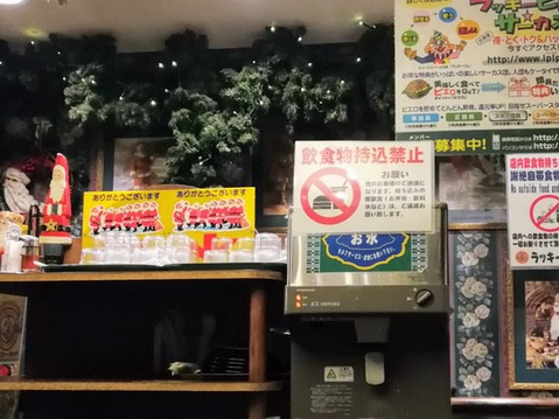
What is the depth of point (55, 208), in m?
1.785
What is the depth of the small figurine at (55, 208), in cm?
182.3
